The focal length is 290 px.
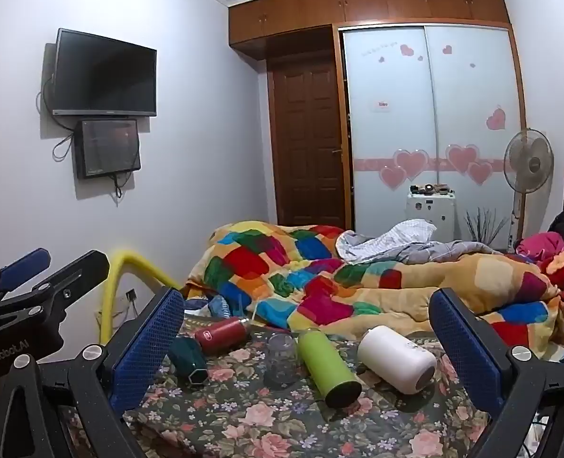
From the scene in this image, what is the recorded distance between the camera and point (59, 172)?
1087 mm

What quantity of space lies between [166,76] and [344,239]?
1583 mm

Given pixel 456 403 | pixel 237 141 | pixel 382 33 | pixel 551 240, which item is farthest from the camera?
pixel 237 141

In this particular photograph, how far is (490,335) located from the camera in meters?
0.076

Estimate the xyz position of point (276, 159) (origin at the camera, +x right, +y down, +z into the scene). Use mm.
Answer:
(-68, -766, 3190)

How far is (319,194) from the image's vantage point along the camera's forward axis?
3104mm

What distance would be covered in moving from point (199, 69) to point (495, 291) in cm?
236.1

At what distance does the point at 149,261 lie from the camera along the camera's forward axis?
1693 mm

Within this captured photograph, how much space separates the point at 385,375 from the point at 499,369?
1.458 ft

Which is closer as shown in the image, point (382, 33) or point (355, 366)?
point (355, 366)

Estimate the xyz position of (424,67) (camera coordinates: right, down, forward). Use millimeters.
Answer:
(1111, -1271, 1860)

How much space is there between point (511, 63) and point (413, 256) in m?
2.045

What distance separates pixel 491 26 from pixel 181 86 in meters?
2.540

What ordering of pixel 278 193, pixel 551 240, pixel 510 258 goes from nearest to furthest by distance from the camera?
pixel 510 258 < pixel 551 240 < pixel 278 193

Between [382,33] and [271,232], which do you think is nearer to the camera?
[271,232]

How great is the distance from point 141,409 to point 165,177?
1.621 m

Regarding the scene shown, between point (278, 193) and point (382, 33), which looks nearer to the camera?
point (382, 33)

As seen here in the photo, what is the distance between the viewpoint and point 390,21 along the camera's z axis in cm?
179.8

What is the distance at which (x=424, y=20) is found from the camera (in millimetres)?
1691

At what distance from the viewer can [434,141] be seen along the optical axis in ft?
6.575

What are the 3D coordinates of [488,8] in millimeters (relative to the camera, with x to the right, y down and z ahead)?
(1677, -1798, 1426)

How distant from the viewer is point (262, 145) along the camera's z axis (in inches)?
124.82

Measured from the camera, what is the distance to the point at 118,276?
1452mm
